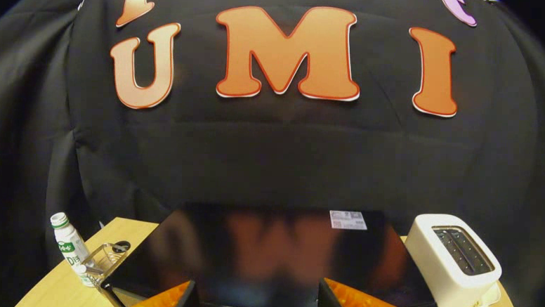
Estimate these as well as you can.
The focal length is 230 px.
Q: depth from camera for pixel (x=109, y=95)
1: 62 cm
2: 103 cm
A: 1: 62 cm
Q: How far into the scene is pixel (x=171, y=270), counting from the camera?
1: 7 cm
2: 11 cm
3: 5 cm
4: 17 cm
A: 4: 17 cm
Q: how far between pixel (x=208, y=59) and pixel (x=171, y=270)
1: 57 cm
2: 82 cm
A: 1: 57 cm
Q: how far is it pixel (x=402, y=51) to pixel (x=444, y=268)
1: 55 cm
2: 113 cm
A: 1: 55 cm
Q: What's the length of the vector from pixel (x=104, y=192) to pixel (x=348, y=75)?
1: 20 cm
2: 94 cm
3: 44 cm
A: 2: 94 cm
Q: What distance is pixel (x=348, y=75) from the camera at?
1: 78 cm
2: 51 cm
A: 2: 51 cm
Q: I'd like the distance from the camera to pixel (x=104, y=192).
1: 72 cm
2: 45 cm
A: 1: 72 cm
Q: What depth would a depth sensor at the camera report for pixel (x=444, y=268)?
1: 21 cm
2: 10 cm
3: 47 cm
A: 1: 21 cm
